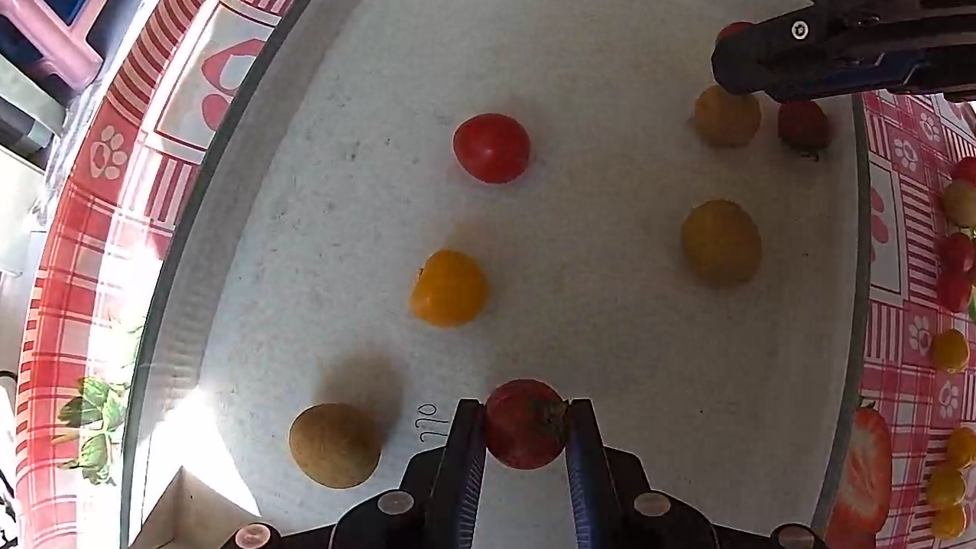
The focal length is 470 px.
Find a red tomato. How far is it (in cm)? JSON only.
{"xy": [526, 423], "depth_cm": 11.3}
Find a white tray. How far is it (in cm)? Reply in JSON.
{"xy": [598, 1], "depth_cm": 17.0}
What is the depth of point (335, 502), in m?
0.128
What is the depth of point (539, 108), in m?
0.157
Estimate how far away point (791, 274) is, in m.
0.153
